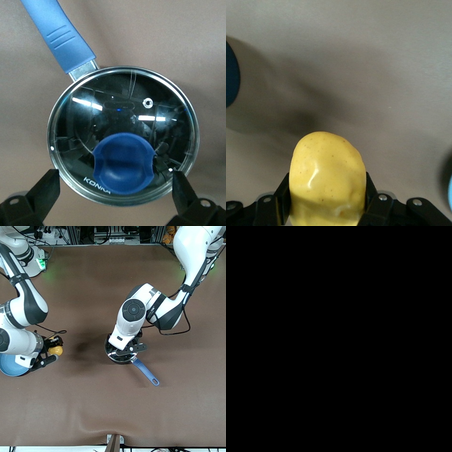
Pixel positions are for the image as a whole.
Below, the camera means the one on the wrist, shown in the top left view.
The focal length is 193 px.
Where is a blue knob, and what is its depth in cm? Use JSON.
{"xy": [123, 162], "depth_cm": 18.0}
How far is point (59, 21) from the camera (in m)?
0.18
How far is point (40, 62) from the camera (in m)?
0.28
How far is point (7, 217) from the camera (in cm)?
9.1
